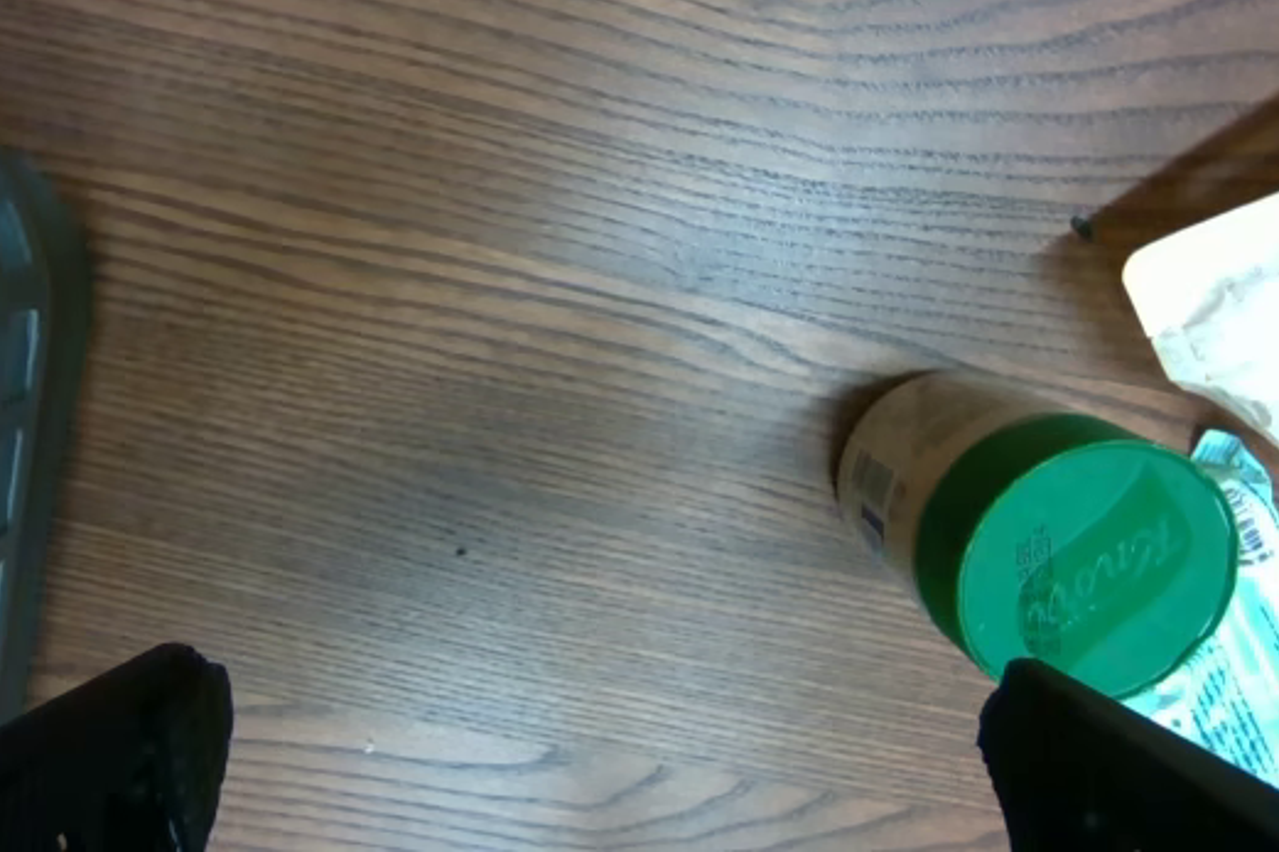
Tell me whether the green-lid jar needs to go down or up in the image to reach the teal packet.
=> Down
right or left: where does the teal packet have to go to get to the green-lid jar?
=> Left
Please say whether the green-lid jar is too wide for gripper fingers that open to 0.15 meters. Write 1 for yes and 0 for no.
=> 0
